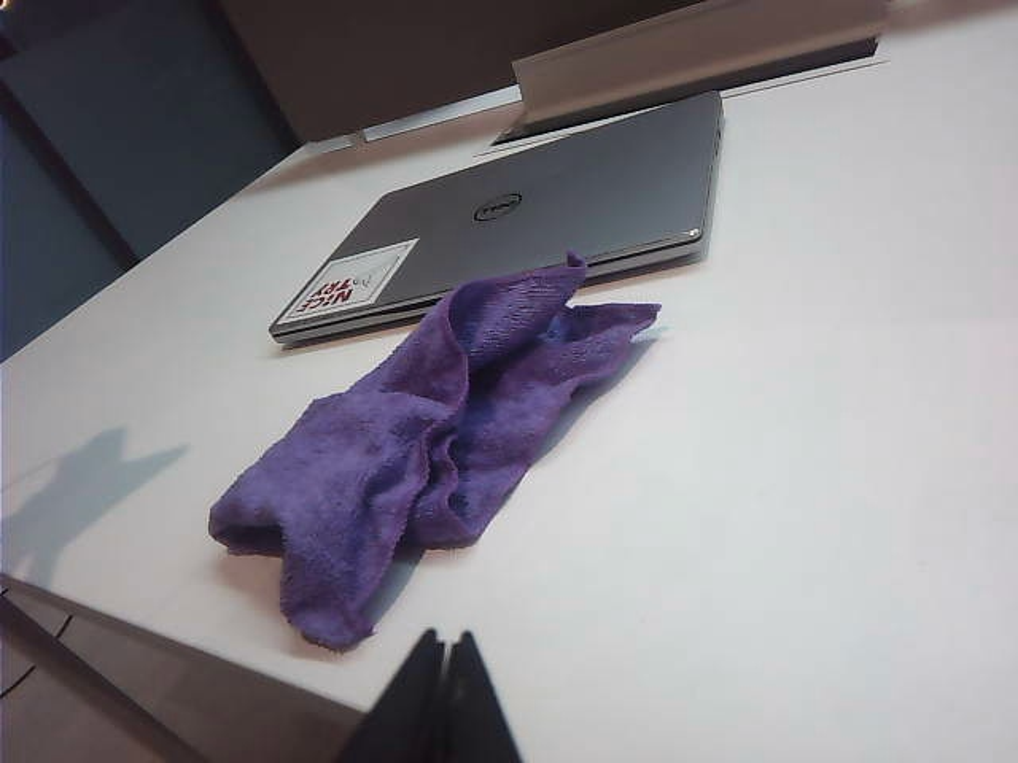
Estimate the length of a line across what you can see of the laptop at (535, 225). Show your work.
Actual size ≈ 32.8 cm
Opposite edges: (293, 297), (713, 173)
Size in the image = √((713 - 293)² + (297 - 173)²) = 438 px
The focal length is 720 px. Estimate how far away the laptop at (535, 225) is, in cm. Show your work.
Depth = focal length · actual size / size in the image = 720 · 32.8 / 438 = 53.9 cm
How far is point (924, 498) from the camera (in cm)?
23.9
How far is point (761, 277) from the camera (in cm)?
37.9
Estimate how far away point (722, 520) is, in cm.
26.4
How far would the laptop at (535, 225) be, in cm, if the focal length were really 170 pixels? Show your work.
Depth = focal length · actual size / size in the image = 170 · 32.8 / 438 = 12.7 cm
